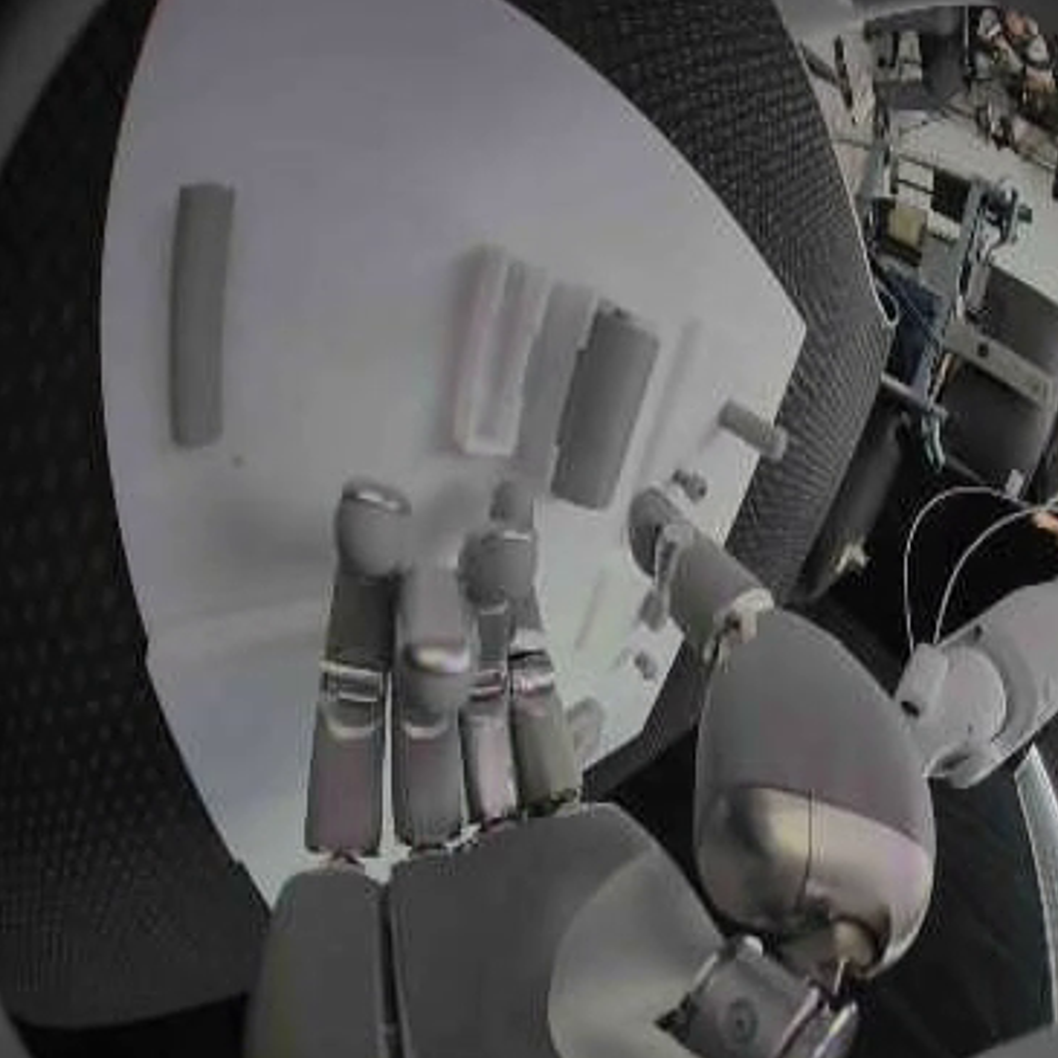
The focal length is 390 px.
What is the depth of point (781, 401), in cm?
30.0
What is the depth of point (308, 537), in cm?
10.9
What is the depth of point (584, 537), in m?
0.204
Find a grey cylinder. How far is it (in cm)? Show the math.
Position in the image: (604, 395)
Edge pixels: (568, 399), (635, 419)
Apparent size = sqrt((635 - 568)^2 + (419 - 399)^2) = 70 px
Actual size: about 2.5 cm
Depth = focal length * actual size / apparent size = 390 * 2.5 / 70 = 13.9 cm
